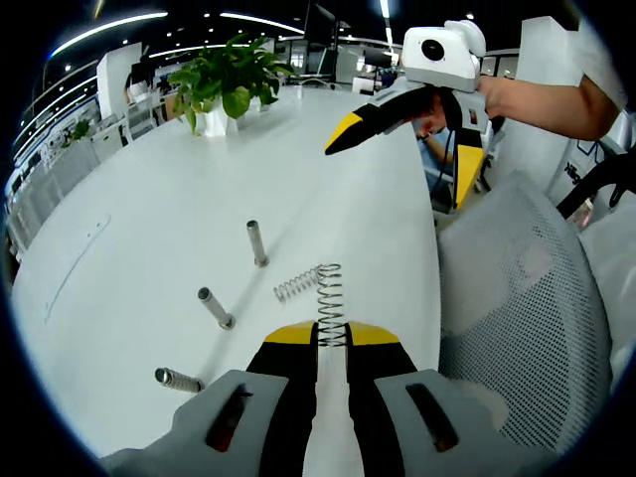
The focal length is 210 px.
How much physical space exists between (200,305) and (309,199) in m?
0.216

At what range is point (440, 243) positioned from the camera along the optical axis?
0.913 feet

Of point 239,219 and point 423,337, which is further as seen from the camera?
point 239,219

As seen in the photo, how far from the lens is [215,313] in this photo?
148mm

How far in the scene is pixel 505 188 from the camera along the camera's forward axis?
0.623ft

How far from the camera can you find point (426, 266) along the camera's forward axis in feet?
0.801

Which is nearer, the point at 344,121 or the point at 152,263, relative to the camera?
the point at 344,121

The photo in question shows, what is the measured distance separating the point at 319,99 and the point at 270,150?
2.570 ft

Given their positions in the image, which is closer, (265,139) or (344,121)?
(344,121)

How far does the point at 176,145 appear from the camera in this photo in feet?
1.588

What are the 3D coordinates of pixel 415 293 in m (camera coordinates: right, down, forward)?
(0.100, 0.070, 0.215)

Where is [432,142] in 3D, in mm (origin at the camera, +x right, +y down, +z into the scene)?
(519, -438, 872)

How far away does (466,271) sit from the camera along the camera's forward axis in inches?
8.52

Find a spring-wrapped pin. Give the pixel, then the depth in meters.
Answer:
[178, 379], 0.094 meters

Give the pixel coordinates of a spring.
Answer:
[328, 298]

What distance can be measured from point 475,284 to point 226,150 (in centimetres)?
55.4

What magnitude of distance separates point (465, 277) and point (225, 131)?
2.145 feet

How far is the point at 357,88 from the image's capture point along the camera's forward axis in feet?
13.211

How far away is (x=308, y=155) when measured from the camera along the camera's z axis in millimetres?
435
